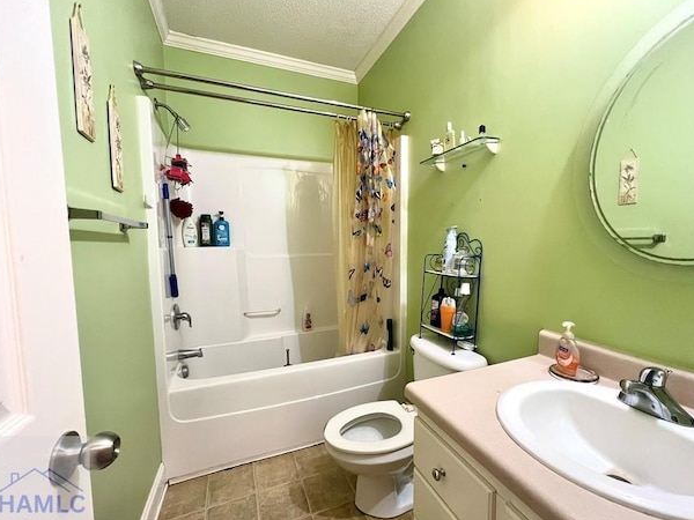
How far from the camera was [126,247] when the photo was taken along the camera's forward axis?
1184mm

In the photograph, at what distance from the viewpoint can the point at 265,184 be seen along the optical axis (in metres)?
2.38

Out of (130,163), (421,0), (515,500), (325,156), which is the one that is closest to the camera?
(515,500)

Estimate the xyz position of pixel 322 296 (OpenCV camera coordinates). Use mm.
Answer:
(-218, 328, 2596)

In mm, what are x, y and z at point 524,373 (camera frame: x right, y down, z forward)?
(560, 359, 888)

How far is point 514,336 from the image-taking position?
114 cm

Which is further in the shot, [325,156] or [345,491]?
[325,156]

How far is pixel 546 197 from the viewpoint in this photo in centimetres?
101

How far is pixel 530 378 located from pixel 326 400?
1252 mm

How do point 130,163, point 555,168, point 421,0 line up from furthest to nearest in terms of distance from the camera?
point 421,0 > point 130,163 > point 555,168

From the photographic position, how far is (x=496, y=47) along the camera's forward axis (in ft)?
3.91

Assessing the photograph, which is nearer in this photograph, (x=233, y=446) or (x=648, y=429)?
(x=648, y=429)

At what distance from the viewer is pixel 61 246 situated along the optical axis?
0.46 meters

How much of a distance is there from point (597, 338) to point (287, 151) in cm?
225

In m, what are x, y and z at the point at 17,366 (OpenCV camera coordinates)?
(-0.39, 0.13, 0.35)

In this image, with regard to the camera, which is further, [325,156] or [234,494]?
[325,156]

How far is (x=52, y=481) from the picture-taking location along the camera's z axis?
399 millimetres

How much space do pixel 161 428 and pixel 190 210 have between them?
133 centimetres

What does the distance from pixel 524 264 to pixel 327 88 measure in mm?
2111

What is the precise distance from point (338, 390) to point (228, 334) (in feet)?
3.22

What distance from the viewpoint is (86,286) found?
0.84 meters

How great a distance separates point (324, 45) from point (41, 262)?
7.48 ft

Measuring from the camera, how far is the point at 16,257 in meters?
0.36
